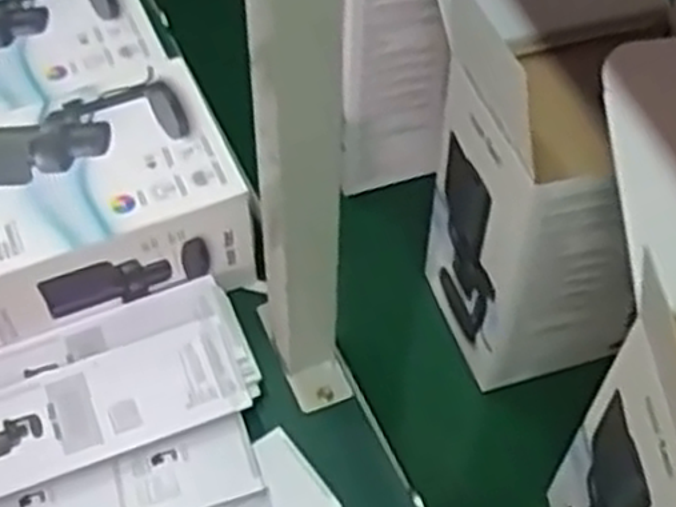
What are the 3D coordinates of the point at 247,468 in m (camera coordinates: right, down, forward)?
(-0.062, 0.146, 0.658)

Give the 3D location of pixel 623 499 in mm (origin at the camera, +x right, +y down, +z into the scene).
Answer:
(149, 129, 520)

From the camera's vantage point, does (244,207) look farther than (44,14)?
No

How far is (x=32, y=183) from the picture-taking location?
0.683m

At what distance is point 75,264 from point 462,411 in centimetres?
46.6

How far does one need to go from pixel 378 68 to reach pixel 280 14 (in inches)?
9.45

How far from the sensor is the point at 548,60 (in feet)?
2.000

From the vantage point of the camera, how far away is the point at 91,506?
0.648 m

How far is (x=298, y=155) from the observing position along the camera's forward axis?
612 millimetres

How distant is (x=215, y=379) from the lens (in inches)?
27.27

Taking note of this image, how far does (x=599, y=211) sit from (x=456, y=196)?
0.117 meters

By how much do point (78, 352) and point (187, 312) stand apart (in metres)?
0.085

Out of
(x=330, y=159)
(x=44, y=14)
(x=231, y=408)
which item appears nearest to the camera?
(x=330, y=159)

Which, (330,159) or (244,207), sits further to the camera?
(244,207)

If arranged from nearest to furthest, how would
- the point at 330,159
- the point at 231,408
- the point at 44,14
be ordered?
the point at 330,159 → the point at 231,408 → the point at 44,14

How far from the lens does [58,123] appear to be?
0.722 metres

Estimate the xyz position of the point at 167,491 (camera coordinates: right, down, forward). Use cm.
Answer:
(-11.6, 16.1, 65.4)

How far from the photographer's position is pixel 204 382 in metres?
0.689

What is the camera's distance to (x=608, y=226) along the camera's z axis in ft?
1.932

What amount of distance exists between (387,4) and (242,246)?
206 mm

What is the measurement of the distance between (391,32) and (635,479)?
360 millimetres

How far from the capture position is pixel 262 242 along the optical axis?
2.433 feet
